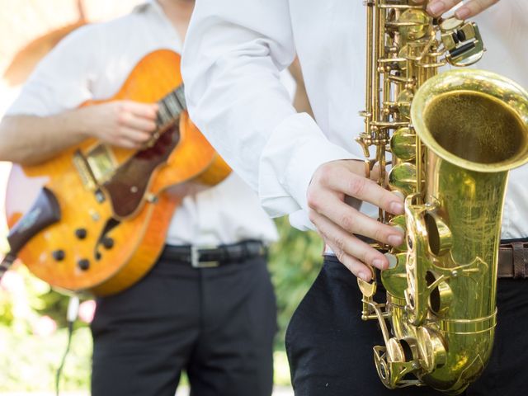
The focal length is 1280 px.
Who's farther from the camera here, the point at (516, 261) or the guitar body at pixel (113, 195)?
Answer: the guitar body at pixel (113, 195)
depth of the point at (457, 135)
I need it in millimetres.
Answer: 1258 millimetres
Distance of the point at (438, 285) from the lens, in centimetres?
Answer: 125.2 centimetres
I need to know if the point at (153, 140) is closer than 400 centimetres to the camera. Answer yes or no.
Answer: yes
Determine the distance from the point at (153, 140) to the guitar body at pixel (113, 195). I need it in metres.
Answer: 0.109 metres
